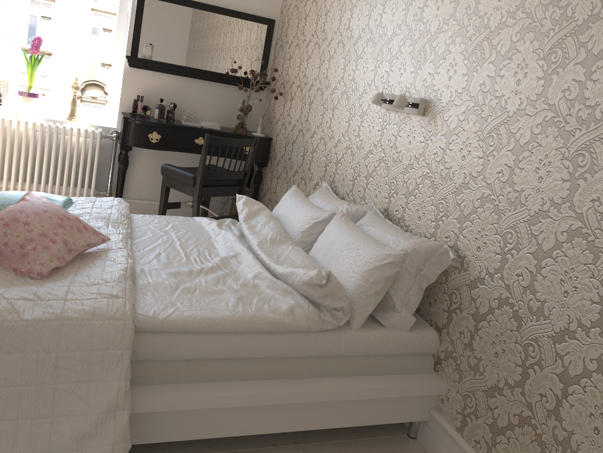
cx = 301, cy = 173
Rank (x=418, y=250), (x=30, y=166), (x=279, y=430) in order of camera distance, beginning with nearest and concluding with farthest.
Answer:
(x=279, y=430)
(x=418, y=250)
(x=30, y=166)

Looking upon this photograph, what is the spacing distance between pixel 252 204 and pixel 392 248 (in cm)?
89

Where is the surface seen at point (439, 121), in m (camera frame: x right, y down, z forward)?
(0.55, -0.21, 2.09)

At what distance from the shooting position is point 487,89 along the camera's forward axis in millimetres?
1844

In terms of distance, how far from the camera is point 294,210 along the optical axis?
2554 millimetres

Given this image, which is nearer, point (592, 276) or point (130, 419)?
point (592, 276)

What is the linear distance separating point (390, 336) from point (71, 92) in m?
3.25

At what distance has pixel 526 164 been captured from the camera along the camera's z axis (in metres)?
1.64

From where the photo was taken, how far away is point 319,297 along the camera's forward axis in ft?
5.71

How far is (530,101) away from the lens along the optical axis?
65.0 inches

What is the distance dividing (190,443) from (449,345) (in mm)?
958

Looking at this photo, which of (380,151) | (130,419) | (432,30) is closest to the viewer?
(130,419)

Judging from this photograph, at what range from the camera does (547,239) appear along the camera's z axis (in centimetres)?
154

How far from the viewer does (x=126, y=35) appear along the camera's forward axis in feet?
13.4

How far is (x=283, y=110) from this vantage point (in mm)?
3858

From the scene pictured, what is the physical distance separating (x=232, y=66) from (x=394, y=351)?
113 inches

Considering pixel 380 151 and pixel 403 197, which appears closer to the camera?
pixel 403 197

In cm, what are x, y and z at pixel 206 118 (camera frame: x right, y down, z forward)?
(-76, -44, 416)

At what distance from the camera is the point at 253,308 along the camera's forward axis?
5.56 ft

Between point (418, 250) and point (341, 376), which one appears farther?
point (418, 250)

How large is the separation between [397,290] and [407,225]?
1.27 ft

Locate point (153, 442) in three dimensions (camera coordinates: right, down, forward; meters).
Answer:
(-0.44, 0.80, 1.55)

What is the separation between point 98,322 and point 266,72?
2.63 meters
